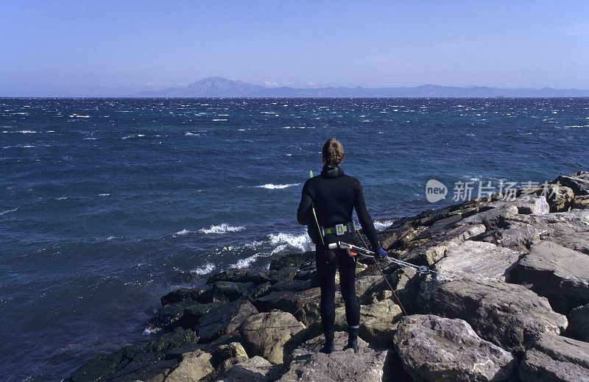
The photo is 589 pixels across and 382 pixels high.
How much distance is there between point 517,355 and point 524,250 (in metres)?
3.35

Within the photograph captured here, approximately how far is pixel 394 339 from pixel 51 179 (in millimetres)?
25514

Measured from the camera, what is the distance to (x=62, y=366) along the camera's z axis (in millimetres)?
8281

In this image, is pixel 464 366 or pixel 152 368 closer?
pixel 464 366

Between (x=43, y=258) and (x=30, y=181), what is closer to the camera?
(x=43, y=258)

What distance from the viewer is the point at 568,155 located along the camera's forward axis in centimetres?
3319

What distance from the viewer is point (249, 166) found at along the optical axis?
97.3 ft

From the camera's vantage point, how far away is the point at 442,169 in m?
28.8

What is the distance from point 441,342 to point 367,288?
277 cm

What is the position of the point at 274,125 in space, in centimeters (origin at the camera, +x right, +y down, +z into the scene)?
(-310, -1002, 6169)

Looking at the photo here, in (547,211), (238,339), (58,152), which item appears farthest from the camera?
(58,152)

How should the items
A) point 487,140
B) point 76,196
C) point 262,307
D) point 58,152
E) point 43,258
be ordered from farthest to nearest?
point 487,140, point 58,152, point 76,196, point 43,258, point 262,307

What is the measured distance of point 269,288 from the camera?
945cm

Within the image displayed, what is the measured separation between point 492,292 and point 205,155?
3137 centimetres

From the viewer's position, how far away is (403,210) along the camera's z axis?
1945 centimetres

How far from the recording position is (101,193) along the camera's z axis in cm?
2194

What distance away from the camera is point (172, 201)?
20.4 metres

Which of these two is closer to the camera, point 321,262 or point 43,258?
point 321,262

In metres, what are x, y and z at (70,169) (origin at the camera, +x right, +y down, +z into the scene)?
(-15.18, -1.45, 27.30)

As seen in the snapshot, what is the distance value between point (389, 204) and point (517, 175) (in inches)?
454

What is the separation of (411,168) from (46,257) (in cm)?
2300

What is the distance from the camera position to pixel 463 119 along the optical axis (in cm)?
7169

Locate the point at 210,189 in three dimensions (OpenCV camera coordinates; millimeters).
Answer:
(-4798, -84, 22953)
